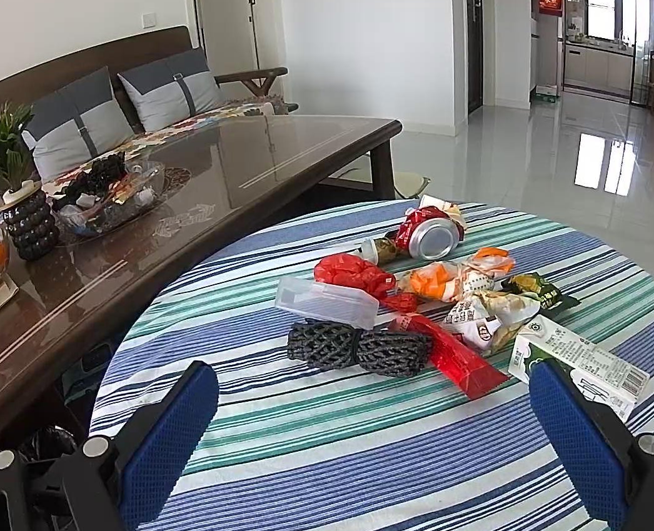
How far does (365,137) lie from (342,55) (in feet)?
7.036

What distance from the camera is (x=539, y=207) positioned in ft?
5.175

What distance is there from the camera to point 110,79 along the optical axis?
5.535ft

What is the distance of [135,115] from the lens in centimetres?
182.5

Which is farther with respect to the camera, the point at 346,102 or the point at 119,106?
the point at 346,102

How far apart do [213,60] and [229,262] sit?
11.024ft

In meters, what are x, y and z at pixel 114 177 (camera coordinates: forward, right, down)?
(0.634, -0.407, -0.163)

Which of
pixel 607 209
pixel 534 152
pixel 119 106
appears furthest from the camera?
pixel 534 152

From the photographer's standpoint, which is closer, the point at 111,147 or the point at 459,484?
the point at 459,484

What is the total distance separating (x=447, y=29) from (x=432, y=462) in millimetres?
2621

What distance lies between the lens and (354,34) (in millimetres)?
2446

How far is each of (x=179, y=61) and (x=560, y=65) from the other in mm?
4168

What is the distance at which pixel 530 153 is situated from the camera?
218.4 centimetres

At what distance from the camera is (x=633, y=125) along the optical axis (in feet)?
9.308

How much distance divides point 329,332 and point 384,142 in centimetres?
72.8

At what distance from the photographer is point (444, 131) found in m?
2.526

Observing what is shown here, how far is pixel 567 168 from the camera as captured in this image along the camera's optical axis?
6.411 feet

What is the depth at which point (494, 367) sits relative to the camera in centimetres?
31.5

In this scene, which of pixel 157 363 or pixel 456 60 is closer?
pixel 157 363

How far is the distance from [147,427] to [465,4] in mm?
3018

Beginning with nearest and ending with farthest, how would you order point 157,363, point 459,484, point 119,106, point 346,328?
point 459,484, point 346,328, point 157,363, point 119,106

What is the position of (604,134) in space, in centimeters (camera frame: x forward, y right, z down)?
(256.7, 238.8, -116.2)

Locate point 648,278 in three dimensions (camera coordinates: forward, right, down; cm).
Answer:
(37.0, 41.5, 1.8)
